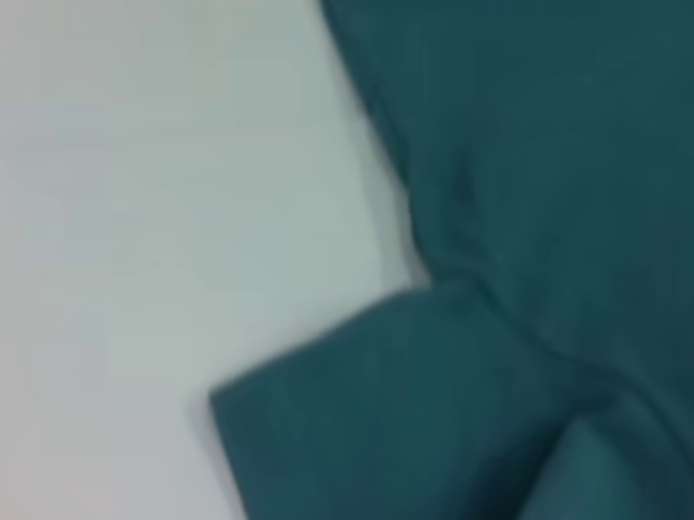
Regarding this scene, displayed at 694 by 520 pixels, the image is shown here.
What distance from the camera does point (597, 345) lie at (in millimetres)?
320

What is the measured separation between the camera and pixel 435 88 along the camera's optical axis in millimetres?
393

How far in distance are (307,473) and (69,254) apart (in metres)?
0.097

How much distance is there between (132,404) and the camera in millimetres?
295

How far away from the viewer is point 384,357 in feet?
1.018

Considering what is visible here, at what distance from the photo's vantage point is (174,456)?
0.287m

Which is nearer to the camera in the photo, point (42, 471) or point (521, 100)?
point (42, 471)

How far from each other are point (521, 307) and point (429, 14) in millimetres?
141

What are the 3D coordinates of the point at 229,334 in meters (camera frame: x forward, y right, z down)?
(0.314, -0.032, 0.020)

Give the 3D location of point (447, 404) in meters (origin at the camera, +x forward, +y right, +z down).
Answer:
(0.302, 0.026, 0.037)

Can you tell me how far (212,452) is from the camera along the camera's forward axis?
288 mm

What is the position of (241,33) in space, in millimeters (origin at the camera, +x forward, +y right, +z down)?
(408, -38, -81)

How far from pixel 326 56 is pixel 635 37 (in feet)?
0.381

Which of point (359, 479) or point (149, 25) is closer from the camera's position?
point (359, 479)

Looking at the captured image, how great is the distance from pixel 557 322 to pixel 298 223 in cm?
8.1

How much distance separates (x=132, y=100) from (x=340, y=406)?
0.138 meters

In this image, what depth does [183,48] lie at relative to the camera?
0.398 metres

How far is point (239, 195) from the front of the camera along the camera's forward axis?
351 mm

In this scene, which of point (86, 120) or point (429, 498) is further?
point (86, 120)

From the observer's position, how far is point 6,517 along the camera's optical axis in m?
0.271

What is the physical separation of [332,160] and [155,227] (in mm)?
62
